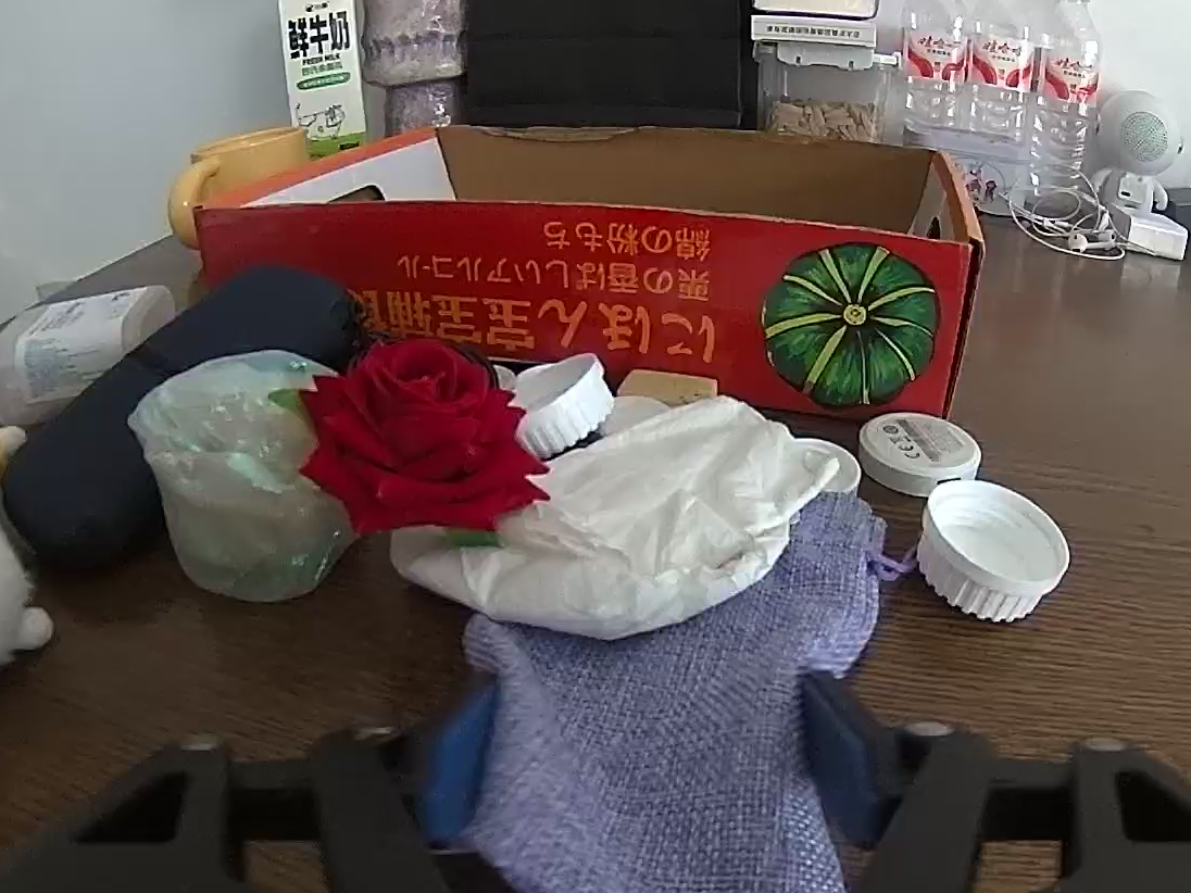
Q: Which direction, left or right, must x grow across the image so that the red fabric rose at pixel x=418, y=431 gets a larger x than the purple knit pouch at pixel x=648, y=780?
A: Left.
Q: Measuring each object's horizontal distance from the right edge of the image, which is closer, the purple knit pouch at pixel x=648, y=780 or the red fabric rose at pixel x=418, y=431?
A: The purple knit pouch.
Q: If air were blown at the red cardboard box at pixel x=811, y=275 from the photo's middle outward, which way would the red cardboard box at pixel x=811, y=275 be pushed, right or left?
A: Right.
